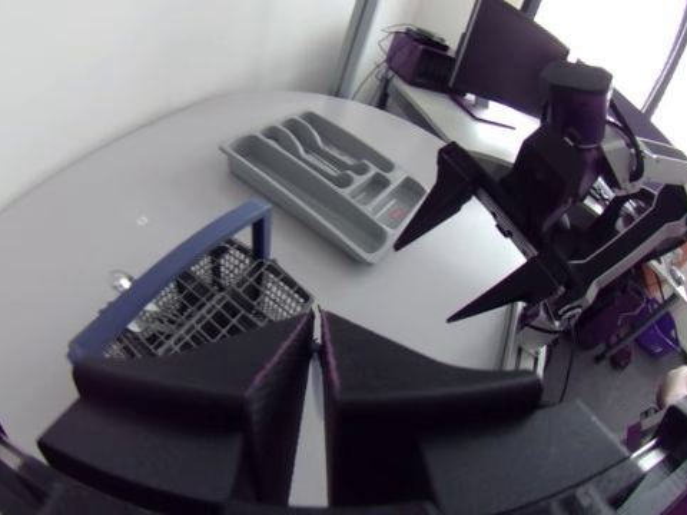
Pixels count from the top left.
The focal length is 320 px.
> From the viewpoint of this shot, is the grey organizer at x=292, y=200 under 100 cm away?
yes
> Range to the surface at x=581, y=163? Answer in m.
0.163
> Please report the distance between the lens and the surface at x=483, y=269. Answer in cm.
62.0
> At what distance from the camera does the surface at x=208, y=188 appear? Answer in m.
0.550
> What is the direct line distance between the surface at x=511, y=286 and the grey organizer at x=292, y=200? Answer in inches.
15.4
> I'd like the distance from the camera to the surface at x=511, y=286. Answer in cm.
20.2
